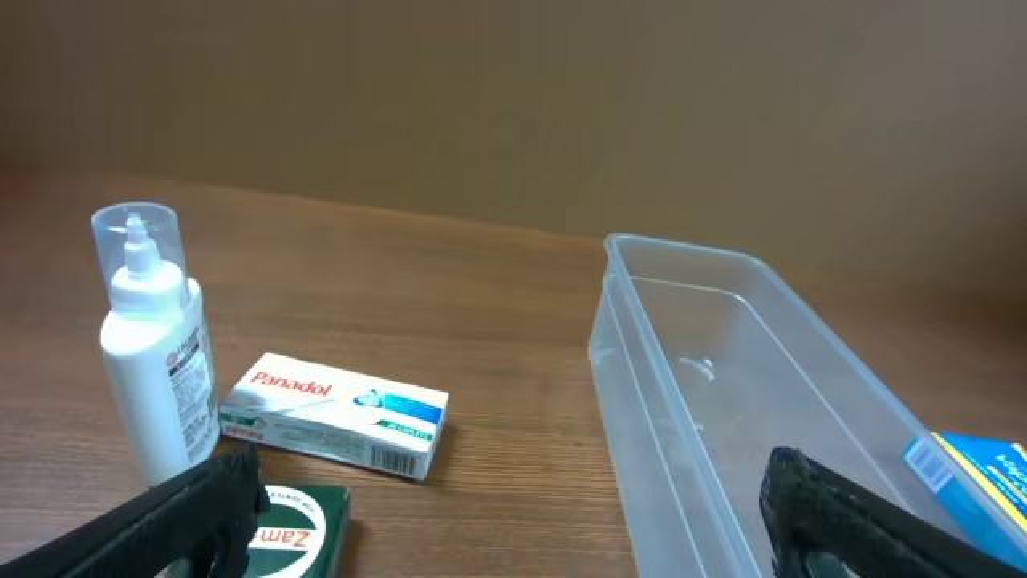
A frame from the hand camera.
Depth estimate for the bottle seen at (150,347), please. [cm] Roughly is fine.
It's roughly 22 centimetres from the lens.

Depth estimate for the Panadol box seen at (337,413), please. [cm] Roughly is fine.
It's roughly 29 centimetres from the lens.

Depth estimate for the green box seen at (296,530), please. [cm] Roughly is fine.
It's roughly 23 centimetres from the lens.

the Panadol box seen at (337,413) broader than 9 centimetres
no

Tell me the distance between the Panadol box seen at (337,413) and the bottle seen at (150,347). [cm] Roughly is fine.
10 centimetres

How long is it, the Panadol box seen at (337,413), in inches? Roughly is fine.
Probably 5 inches.

